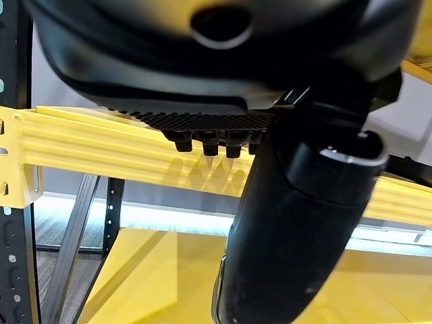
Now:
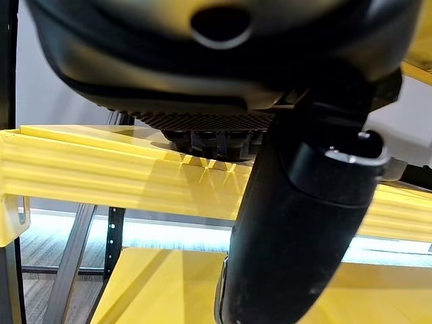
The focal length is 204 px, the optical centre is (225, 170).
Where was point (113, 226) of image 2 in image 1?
[111, 207]
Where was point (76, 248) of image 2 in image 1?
[78, 224]
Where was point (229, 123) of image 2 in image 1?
on the gripper
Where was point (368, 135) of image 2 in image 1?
on the gripper
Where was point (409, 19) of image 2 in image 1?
on the gripper
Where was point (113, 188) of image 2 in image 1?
[115, 162]
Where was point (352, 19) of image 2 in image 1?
on the gripper
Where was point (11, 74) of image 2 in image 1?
[27, 61]
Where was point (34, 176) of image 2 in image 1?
[48, 149]
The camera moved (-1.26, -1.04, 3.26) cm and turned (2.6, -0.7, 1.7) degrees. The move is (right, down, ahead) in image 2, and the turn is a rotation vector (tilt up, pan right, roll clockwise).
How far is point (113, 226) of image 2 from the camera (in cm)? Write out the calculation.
Same point in image 1: (111, 207)
Lens distortion: small
With the camera's turn undone = (111, 207) rotated by (-2.6, 0.7, -1.7) degrees = (114, 220)
Shift in y = 220 - 226 = -6 px, too small to triangulate
Estimated depth ≈ 73.4 cm
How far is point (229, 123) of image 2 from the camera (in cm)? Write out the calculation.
Same point in image 1: it moves with the camera, so can't triangulate
Estimated depth ≈ 7.8 cm
